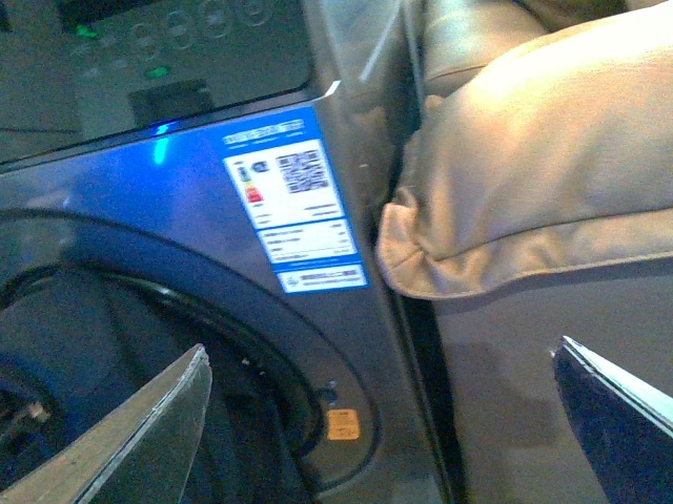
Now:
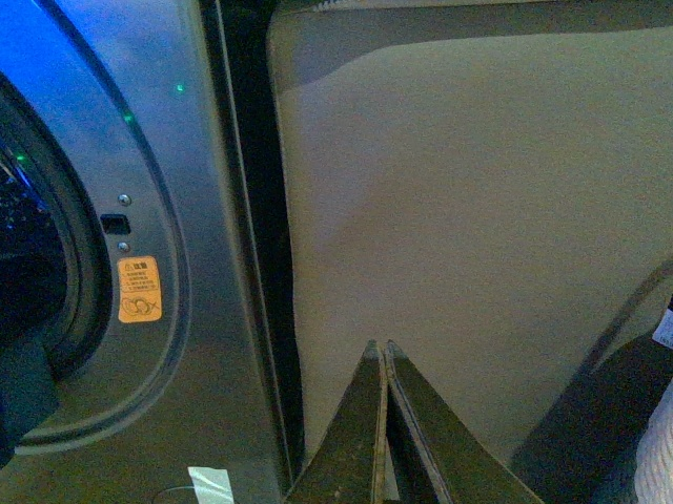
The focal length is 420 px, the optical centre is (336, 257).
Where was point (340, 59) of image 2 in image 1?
[487, 300]
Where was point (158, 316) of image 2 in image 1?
[357, 437]
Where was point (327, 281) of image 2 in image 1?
[483, 412]
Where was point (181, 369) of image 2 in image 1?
[375, 464]
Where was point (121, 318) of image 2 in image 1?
[330, 437]
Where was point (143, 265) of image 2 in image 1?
[346, 413]
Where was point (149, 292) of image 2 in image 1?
[350, 425]
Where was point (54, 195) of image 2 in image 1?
[284, 379]
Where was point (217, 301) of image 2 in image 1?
[401, 432]
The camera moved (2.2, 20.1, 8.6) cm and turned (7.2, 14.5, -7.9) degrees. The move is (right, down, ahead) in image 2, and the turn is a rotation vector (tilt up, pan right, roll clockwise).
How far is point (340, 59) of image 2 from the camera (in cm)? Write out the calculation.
In image 1: (487, 300)
Lens distortion: small
Corrected for the turn = (487, 300) rotated by (-7.2, -14.5, 7.9) degrees = (366, 363)
Disparity in y = 363 - 59 = 304 px
Pixels from centre = 363 - 257 = 106 px
Depth = (focal length × move down - pixels from centre × move ahead) / disparity = (420 × 20.1 - 106 × 8.6) / 304 = (8442 - 911.6) / 304 = 7530.4 / 304 = 24.8 cm
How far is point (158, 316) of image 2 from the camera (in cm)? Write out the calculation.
In image 1: (357, 437)
Lens distortion: small
Corrected for the turn = (357, 437) rotated by (-7.2, -14.5, 7.9) degrees = (216, 503)
Disparity in y = 503 - 316 = 187 px
Pixels from centre = 503 - 257 = 246 px
Depth = (focal length × move down - pixels from centre × move ahead) / disparity = (420 × 20.1 - 246 × 8.6) / 187 = (8442 - 2115.6) / 187 = 6326.4 / 187 = 33.8 cm
